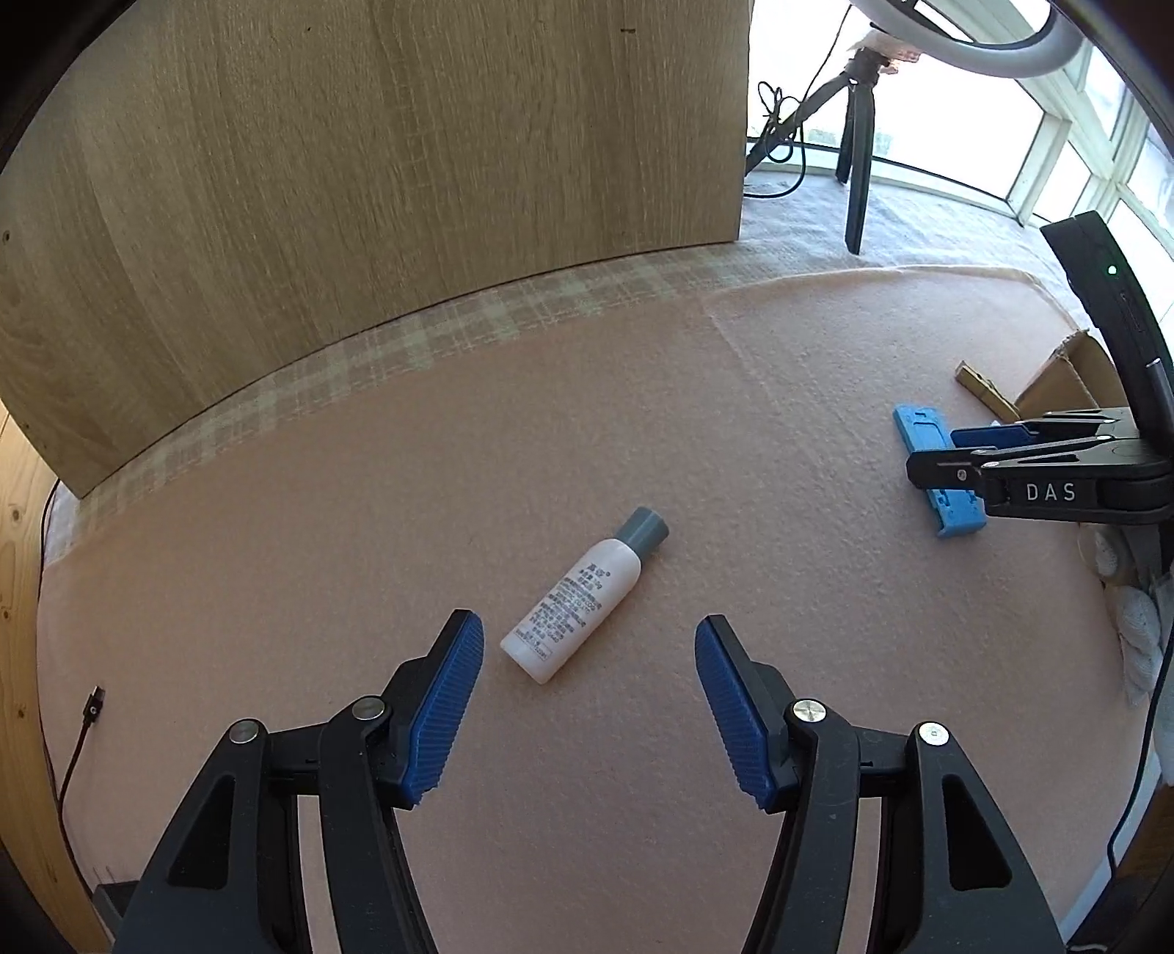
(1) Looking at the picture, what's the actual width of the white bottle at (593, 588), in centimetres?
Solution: Measured across, the white bottle at (593, 588) comes to 2.0cm.
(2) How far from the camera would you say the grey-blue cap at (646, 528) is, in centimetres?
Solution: The estimated depth of the grey-blue cap at (646, 528) from the camera is 16.0cm.
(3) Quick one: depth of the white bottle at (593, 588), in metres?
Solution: The estimated depth of the white bottle at (593, 588) from the camera is 0.146m.
